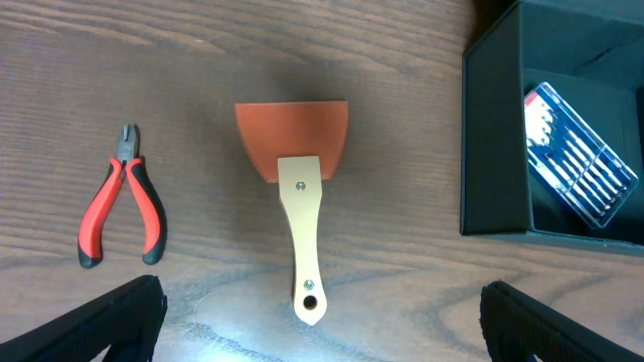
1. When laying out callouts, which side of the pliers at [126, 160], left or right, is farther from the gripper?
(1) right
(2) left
2
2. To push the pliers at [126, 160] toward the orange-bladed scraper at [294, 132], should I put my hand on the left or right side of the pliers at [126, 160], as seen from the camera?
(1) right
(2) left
2
